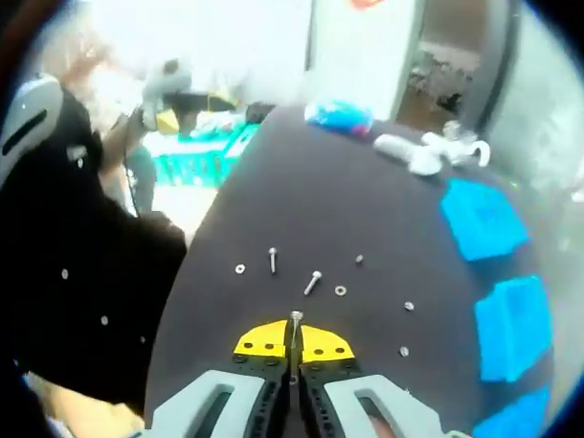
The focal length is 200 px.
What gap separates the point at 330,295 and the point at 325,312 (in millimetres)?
18

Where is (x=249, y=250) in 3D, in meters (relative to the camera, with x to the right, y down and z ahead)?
(-0.046, 0.034, 0.213)

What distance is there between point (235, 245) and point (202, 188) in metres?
1.315

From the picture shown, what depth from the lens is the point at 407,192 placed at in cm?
28.1

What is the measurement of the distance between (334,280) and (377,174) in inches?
7.79

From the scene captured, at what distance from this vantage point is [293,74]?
1.296 m

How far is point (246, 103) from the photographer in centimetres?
149.1

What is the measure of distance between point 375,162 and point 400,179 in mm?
55

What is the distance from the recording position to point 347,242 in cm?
22.2

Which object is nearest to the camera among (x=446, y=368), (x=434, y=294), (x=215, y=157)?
(x=446, y=368)

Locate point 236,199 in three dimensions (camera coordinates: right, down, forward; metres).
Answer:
(-0.073, -0.026, 0.261)

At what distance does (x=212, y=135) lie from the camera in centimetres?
122.6

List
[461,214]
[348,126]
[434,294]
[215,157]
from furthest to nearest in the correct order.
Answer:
[215,157]
[348,126]
[461,214]
[434,294]

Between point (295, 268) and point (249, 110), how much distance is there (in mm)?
1513

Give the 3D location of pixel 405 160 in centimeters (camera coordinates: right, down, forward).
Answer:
(21.6, -11.5, 33.6)

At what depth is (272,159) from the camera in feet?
1.052

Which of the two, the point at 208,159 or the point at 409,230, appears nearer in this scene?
the point at 409,230

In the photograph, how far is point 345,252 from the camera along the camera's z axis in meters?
0.213

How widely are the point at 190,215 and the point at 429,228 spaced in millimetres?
1301

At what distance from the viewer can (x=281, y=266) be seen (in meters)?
0.202

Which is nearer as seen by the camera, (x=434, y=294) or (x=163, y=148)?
(x=434, y=294)

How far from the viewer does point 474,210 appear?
195mm
